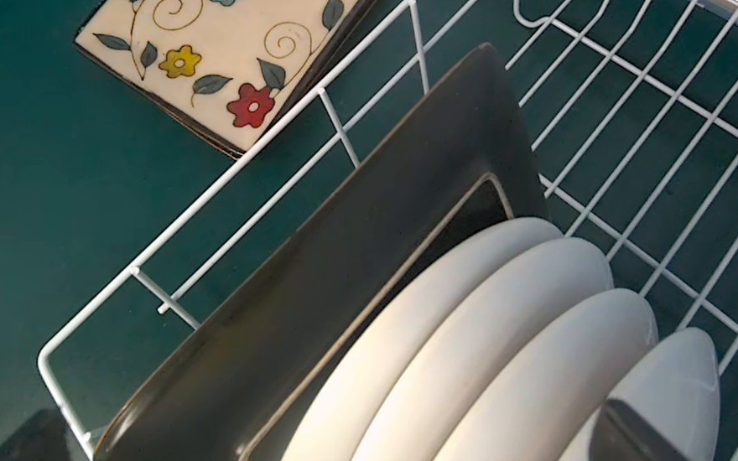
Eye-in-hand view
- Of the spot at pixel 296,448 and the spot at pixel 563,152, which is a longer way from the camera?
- The spot at pixel 563,152.
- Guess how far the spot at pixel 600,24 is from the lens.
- 445 millimeters.
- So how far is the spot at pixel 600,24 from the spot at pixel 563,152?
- 111 millimeters.
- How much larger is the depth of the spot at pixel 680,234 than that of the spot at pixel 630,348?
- 162 millimeters.
